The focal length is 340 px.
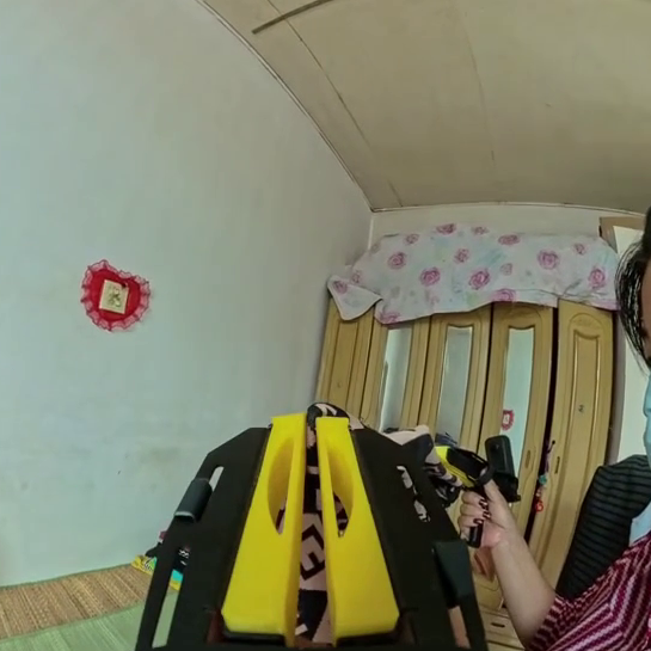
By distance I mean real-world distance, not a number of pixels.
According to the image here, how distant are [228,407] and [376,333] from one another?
125.7cm

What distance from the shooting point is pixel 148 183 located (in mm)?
1442

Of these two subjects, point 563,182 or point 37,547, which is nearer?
point 37,547

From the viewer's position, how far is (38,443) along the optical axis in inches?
35.44

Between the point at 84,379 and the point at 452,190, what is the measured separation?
3.392 meters

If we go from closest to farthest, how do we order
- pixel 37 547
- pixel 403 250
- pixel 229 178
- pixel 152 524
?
1. pixel 37 547
2. pixel 152 524
3. pixel 229 178
4. pixel 403 250

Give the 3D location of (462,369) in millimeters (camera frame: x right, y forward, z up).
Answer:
(945, 2213, -264)

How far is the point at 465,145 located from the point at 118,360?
116.67 inches

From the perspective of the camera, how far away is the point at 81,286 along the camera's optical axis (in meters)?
1.147

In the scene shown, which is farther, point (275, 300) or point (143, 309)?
point (275, 300)

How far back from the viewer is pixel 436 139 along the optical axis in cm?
266.0

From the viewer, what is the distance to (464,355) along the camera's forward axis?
223.7cm

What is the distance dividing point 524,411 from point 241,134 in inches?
96.74

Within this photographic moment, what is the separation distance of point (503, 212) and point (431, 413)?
2214 millimetres

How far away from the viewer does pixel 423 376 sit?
7.627 ft

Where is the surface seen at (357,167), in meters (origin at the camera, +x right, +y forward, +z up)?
(0.313, 3.229, 1.560)

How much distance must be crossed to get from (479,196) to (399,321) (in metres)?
1.752

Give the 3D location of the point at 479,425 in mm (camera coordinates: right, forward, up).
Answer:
(1020, 2007, -602)

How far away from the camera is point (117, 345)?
4.136 feet

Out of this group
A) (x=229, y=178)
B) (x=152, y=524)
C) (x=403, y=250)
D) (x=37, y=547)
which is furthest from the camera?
(x=403, y=250)

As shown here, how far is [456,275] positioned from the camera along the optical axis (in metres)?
2.261

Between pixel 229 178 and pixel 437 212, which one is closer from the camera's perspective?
pixel 229 178

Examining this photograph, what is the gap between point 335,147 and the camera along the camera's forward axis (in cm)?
302.9
